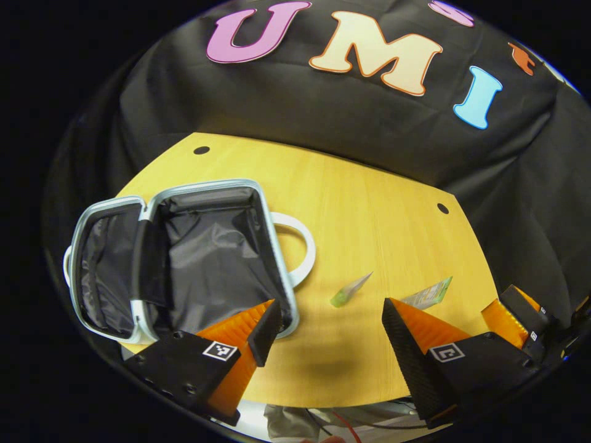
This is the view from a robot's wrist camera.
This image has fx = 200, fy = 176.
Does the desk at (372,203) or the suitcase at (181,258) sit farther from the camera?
the desk

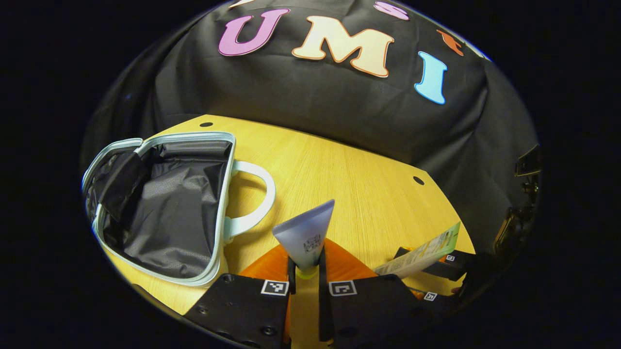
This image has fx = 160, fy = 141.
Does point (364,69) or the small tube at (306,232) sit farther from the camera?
point (364,69)

